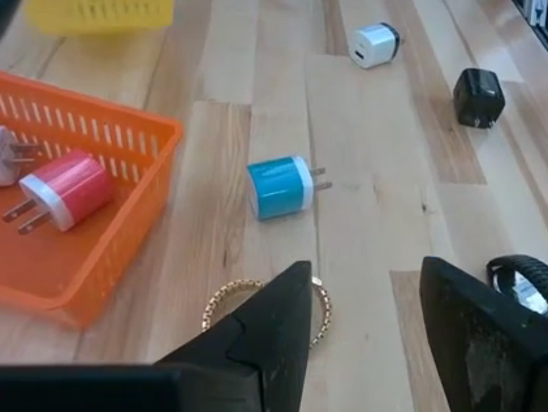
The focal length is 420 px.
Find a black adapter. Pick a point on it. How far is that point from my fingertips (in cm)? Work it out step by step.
Where the fingertips would meet: at (371, 275), depth ≈ 11.0 cm
Black adapter: at (478, 97), depth ≈ 33.6 cm
Forward = object depth - fingertip depth = 33.6 - 11.0 = 22.6 cm
Right of the fingertips ≈ 10.7 cm
Down from the fingertips ≈ -10.3 cm
Total distance = sqrt(forward^2 + right^2 + down^2) = sqrt(22.6^2 + 10.7^2 + (-10.3)^2) = 27.0 cm
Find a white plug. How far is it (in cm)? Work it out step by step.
Pixel: (371, 43)
Edge pixels: (349, 51), (399, 39)
Size in the image = sqrt((399 - 349)^2 + (51 - 39)^2) = 51 px
True size ≈ 4.7 cm
Depth = focal length * true size / size in the image = 420 * 4.7 / 51 = 38.7 cm
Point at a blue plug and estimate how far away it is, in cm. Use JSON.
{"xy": [281, 187], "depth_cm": 25.0}
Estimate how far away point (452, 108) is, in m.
0.371
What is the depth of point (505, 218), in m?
0.300
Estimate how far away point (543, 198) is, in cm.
31.9
